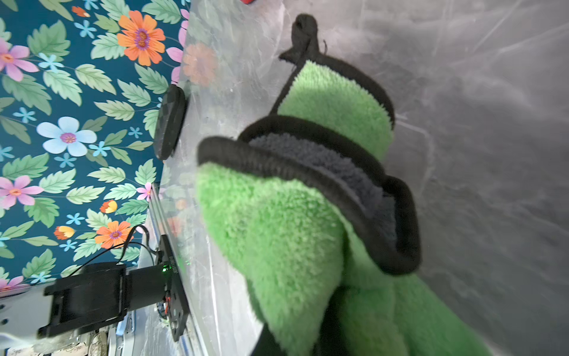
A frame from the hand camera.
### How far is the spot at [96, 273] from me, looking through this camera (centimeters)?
32 centimeters

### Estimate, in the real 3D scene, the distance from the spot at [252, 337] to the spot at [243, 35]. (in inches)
13 inches

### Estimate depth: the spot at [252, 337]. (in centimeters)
21 centimeters

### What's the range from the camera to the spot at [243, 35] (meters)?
0.27 meters

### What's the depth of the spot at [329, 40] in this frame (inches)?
6 inches

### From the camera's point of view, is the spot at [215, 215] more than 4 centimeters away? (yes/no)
yes

